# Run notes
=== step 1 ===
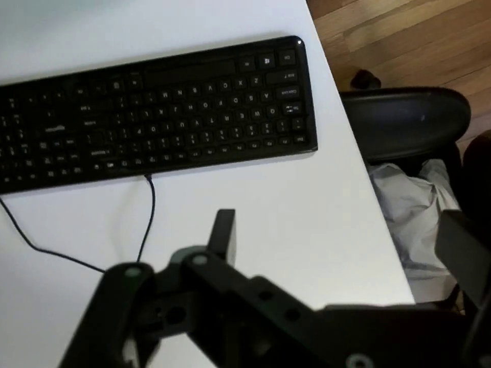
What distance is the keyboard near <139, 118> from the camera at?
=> 18.6 inches
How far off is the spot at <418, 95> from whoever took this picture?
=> 19.5 inches
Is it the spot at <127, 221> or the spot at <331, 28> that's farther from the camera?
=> The spot at <331, 28>
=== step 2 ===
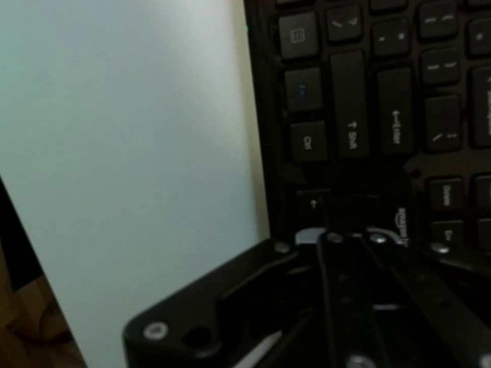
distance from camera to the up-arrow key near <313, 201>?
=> 6.9 inches
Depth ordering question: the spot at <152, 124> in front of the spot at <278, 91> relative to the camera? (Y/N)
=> N
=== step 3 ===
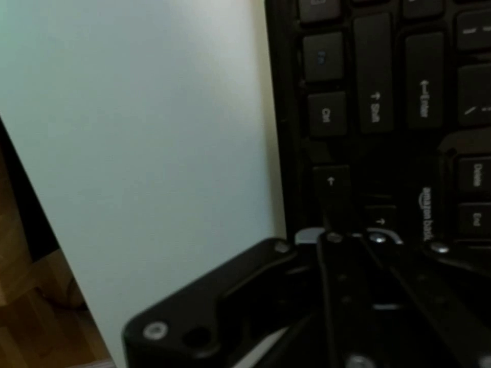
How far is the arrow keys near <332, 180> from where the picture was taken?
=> 6.5 inches
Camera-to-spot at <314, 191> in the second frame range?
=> 6.9 inches
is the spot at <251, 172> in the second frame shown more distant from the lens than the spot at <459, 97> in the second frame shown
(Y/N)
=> Y
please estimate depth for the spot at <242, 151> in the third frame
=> 7.5 inches
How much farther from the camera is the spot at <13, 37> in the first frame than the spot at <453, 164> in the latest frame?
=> 13.5 inches
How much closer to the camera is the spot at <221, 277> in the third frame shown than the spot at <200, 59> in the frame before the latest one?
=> 3.4 inches
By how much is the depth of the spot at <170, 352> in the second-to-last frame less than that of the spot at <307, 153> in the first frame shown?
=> 15.0 inches
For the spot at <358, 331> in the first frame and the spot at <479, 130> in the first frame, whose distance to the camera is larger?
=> The spot at <479, 130> in the first frame
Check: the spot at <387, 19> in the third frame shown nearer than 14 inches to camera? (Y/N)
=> Y
